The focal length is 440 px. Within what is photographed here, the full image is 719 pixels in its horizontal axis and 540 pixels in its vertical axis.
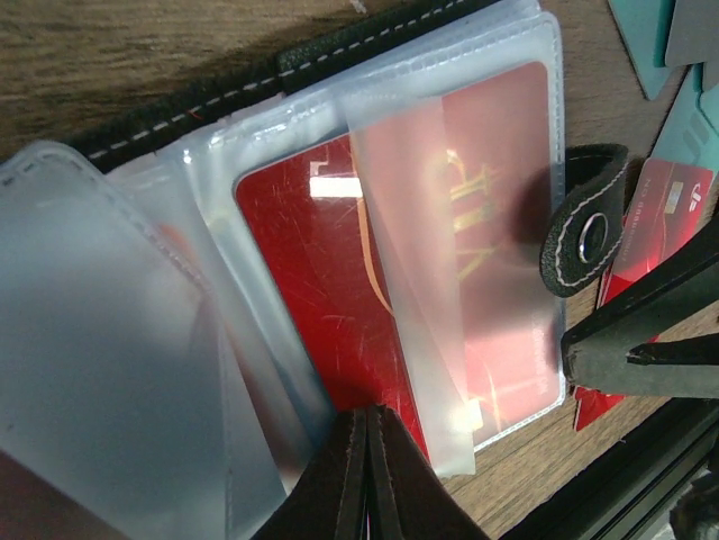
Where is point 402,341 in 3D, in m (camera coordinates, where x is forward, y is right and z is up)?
(0.085, 0.007, -0.013)

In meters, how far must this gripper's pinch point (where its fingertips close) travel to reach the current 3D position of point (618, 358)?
0.062

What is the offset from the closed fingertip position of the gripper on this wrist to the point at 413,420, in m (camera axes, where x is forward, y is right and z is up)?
(0.001, 0.010, 0.003)

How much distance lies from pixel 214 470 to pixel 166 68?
0.062 m

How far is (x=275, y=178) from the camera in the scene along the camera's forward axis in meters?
0.062

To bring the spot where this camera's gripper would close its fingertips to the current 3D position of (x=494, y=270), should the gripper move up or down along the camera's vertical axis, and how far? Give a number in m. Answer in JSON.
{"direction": "up", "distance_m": 0.035}

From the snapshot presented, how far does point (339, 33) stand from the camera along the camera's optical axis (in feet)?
0.223

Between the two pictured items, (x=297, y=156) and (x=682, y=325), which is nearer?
(x=297, y=156)

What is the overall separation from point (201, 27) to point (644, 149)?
0.435 ft

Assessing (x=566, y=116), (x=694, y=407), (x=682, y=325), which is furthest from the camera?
(x=694, y=407)

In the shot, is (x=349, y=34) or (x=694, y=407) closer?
(x=349, y=34)

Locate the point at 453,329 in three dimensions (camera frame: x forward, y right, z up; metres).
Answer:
(0.089, 0.018, -0.011)

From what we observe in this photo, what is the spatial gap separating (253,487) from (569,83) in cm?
11.3

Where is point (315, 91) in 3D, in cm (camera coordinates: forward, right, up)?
(6.2, -0.7, 2.6)

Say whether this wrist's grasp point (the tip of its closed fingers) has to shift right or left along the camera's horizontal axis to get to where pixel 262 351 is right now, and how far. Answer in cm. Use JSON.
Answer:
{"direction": "left", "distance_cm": 1.7}

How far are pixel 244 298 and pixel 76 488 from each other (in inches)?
1.35

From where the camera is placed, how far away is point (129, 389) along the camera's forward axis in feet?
0.197

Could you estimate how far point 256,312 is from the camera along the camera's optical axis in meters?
0.070

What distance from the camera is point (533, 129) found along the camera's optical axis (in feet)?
0.251

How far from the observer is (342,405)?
86 millimetres

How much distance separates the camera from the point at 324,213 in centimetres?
6.7

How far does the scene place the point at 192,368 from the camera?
0.065 metres

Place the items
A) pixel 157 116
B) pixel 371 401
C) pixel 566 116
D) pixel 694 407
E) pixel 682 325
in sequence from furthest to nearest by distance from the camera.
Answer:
1. pixel 694 407
2. pixel 682 325
3. pixel 566 116
4. pixel 371 401
5. pixel 157 116

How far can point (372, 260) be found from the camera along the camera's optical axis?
0.074 m

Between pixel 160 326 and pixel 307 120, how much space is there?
3.5cm
